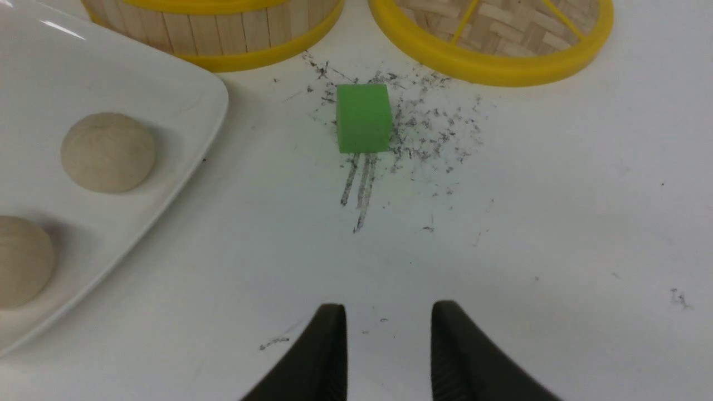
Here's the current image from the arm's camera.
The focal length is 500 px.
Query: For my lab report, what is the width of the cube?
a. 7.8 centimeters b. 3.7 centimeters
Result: b. 3.7 centimeters
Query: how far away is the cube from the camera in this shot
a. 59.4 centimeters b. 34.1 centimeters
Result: b. 34.1 centimeters
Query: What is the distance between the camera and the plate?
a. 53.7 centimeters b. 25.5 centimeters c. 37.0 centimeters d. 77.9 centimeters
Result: c. 37.0 centimeters
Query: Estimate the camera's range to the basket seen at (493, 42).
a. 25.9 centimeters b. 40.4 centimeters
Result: b. 40.4 centimeters
